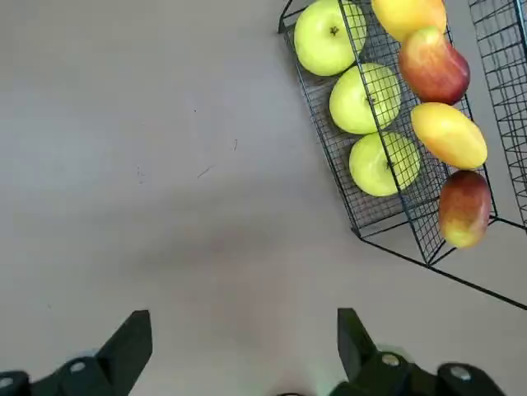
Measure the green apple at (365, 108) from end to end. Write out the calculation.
Actual size ≈ 10.6 cm
Edges: (365, 63), (365, 134)
Size in the image = 134 - 63 = 71 px
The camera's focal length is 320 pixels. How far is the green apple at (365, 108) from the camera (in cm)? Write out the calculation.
Distance = focal length · actual size / size in the image = 320 · 10.6 / 71 = 47.8 cm
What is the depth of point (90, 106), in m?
0.59
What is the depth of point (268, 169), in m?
0.60
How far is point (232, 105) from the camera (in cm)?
58.3
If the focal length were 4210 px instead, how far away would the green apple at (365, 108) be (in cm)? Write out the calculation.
Distance = focal length · actual size / size in the image = 4210 · 10.6 / 71 = 628.5 cm
